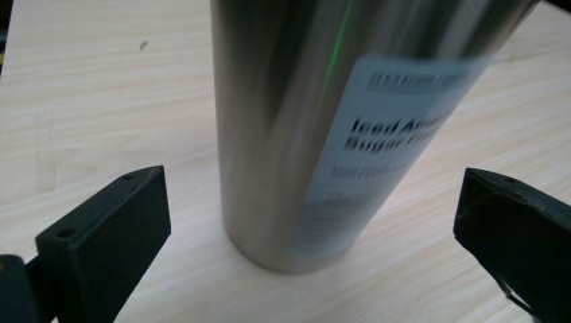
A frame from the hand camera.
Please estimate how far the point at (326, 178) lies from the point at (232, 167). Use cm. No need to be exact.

About 4 cm

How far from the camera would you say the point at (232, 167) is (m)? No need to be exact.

About 0.12 m

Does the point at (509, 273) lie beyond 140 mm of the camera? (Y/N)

N

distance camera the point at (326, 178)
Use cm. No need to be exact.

About 10 cm

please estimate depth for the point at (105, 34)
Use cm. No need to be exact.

About 29 cm

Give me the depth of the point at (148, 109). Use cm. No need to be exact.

About 23 cm

